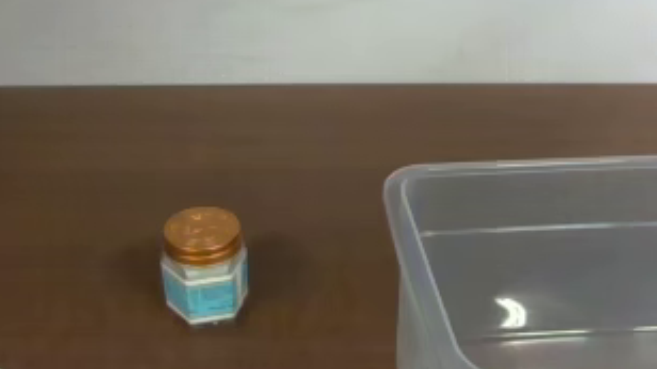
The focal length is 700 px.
The real-world width of the gold-lidded Tiger Balm jar is close to 4.1 cm.
The physical length of the gold-lidded Tiger Balm jar comes to roughly 5.9 cm.
